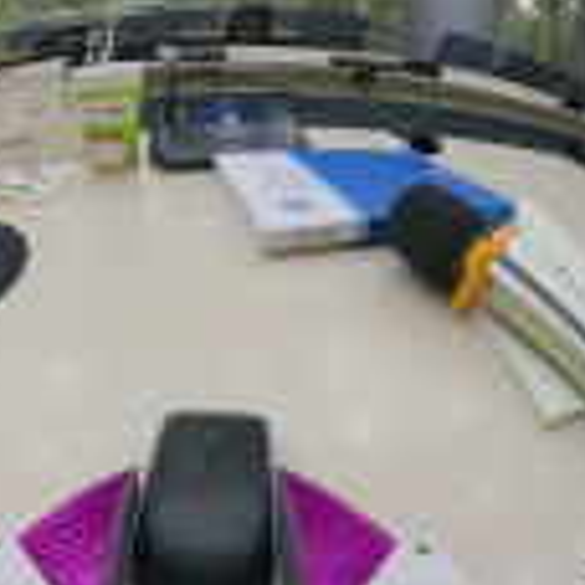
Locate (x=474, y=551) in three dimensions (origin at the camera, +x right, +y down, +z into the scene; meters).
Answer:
(0.095, 0.121, 0.176)

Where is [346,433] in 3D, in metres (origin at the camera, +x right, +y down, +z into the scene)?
(0.031, 0.075, 0.232)

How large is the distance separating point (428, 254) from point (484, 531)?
7.81 inches

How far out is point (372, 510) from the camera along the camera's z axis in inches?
7.67

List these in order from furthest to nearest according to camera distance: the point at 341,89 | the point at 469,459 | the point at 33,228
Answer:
the point at 341,89 > the point at 33,228 > the point at 469,459

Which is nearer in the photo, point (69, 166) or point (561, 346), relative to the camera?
point (561, 346)

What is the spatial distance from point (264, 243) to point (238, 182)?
10.7 cm

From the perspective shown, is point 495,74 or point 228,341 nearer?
point 228,341

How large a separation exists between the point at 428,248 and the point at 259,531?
0.795ft

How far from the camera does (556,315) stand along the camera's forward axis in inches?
10.59

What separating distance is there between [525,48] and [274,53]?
482.3cm

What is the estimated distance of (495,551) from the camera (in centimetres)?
17.6

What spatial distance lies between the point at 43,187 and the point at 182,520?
18.30 inches

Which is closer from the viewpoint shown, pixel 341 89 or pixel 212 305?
pixel 212 305

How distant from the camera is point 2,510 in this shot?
161 mm

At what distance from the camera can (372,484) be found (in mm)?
206

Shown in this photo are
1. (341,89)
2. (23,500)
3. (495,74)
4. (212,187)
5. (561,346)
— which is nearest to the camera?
(23,500)

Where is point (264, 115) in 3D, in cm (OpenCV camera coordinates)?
(-3.1, -24.4, 58.7)

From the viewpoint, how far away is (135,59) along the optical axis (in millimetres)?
1436

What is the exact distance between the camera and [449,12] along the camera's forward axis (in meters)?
3.158

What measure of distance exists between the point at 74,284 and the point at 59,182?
241mm

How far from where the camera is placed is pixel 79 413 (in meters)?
0.219

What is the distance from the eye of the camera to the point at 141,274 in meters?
0.334
